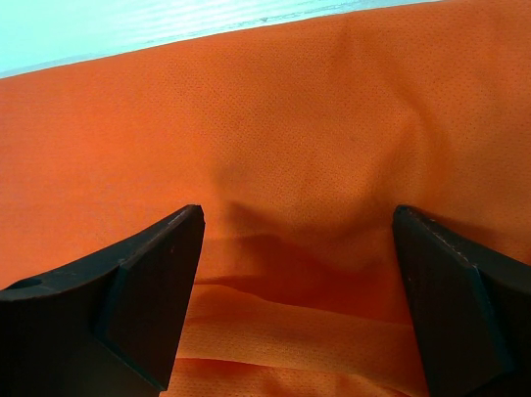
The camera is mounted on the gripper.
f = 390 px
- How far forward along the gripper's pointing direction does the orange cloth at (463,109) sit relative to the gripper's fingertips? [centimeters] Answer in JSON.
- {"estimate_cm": 1.4}
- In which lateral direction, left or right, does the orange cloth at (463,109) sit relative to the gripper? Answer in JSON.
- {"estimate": "right"}
